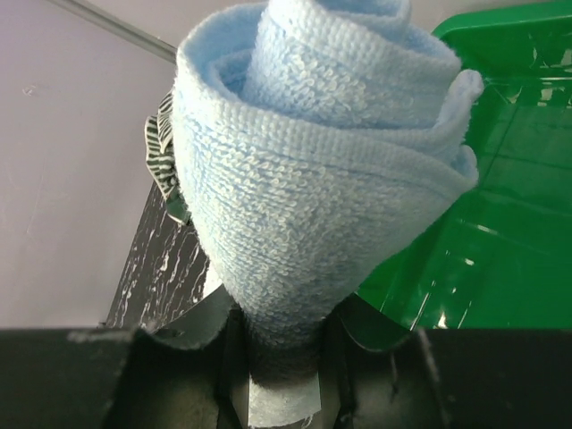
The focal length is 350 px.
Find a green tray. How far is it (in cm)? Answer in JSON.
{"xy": [492, 265], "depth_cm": 23.3}
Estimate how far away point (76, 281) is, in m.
0.870
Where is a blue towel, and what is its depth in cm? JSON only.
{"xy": [323, 112], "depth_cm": 6.1}
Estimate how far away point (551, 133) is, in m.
0.222
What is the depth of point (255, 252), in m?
0.072
